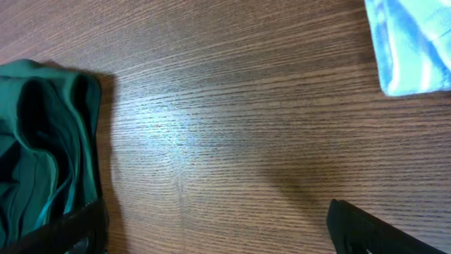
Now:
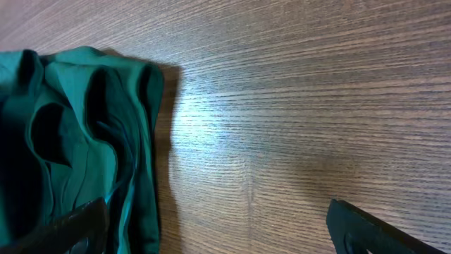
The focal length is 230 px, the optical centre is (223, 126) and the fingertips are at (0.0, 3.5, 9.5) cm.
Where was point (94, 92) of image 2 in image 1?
[31, 103]
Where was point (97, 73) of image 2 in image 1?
[29, 84]
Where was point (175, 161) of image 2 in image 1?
[115, 163]
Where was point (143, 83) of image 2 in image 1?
[81, 92]
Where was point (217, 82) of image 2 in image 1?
[146, 87]
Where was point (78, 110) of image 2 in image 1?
[14, 121]
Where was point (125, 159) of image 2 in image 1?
[67, 165]
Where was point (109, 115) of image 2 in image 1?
[50, 124]
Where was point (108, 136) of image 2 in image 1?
[48, 144]
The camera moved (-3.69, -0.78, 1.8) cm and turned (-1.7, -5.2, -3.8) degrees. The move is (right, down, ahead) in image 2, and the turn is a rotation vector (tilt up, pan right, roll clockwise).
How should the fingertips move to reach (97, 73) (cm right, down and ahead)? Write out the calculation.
Match in image 1: (29, 84)
Lens distortion: small
Without the rotation = (29, 84) rotated by (1.7, 5.2, 3.8) degrees = (64, 69)
Disparity in x = 64 − 97 = -33 px
Pixels from centre = 64 − 223 = -159 px
Depth = (focal length × move right − pixels from centre × move ahead) / disparity = (230 × (-3.69) − (-159) × 1.8) / (-33) = (-848.7 − (-286.2)) / (-33) = -562.5 / (-33) = 17.0 cm
Right of the camera = (x − centre x) × depth / focal length = (97 − 223) × 17.0 / 230 = -9.3 cm
Down from the camera = (y − centre y) × depth / focal length = (73 − 126) × 17.0 / 230 = -3.9 cm
Offset = (right, down, depth) − fingertips = (-9.3, -3.9, 17.0) − (0.0, 3.5, 9.5) = (-9.3, -7.4, 7.5) cm
Between the fingers? no
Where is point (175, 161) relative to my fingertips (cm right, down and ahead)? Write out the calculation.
Match in image 1: (115, 163)
Lens distortion: small
Without the rotation = (115, 163) rotated by (1.7, 5.2, 3.8) degrees = (138, 149)
Disparity in x = 138 − 175 = -37 px
Pixels from centre = 138 − 223 = -85 px
Depth = (focal length × move right − pixels from centre × move ahead) / disparity = (230 × (-3.69) − (-85) × 1.8) / (-37) = (-848.7 − (-153)) / (-37) = -695.7 / (-37) = 18.8 cm
Right of the camera = (x − centre x) × depth / focal length = (175 − 223) × 18.8 / 230 = -3.9 cm
Down from the camera = (y − centre y) × depth / focal length = (161 − 126) × 18.8 / 230 = 2.9 cm
Offset = (right, down, depth) − fingertips = (-3.9, 2.9, 18.8) − (0.0, 3.5, 9.5) = (-3.9, -0.6, 9.3) cm
Between the fingers? no
